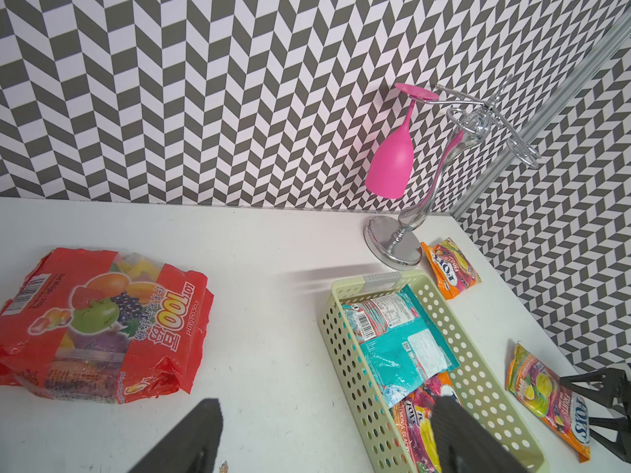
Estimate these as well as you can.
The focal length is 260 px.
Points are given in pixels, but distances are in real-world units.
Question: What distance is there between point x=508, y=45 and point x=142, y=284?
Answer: 28.4 inches.

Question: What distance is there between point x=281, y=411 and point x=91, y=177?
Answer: 16.5 inches.

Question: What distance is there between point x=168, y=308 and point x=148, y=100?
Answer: 10.3 inches.

